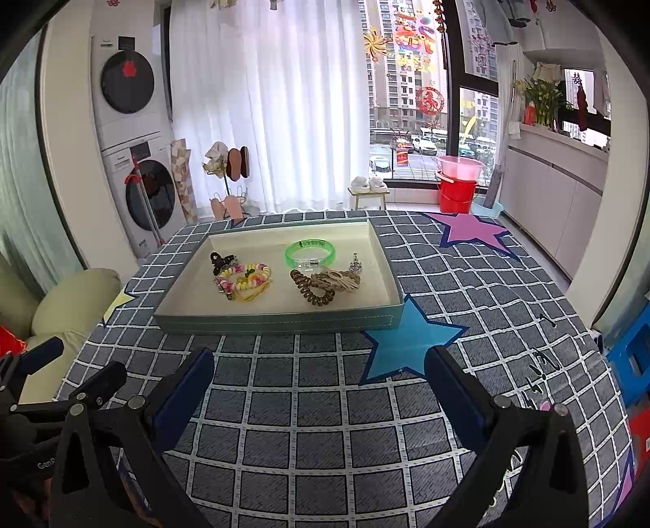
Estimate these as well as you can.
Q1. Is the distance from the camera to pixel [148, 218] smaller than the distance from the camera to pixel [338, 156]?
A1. yes

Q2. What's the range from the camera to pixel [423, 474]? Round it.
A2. 0.13 meters

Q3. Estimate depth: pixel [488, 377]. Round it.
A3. 0.19 meters

